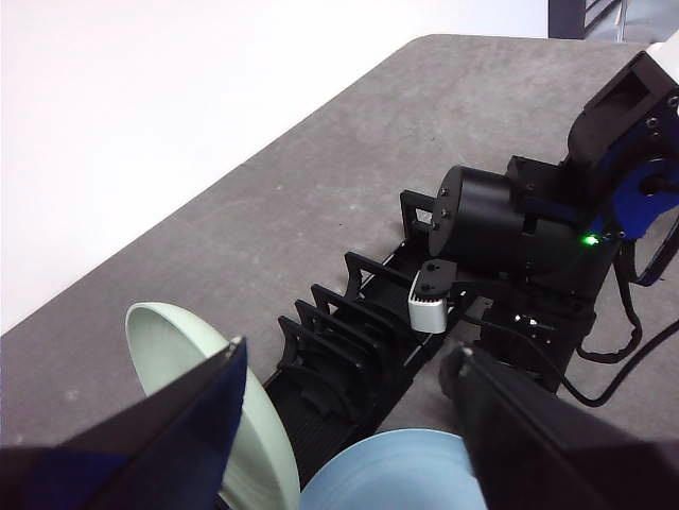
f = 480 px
What's the straight-line gap from fingertip to the plate rack seen at (x=351, y=319)?
About 30.9 cm

How far to go forward till I'm level with the blue plate seen at (x=392, y=472)?
About 19.1 cm

From the jaws, how far left or right is the blue plate seen at (x=392, y=472)?
Right: 3.6 cm

What's the tool-frame vertical offset between the gripper's line and the blue plate seen at (x=392, y=472)?
Down: 23.0 cm

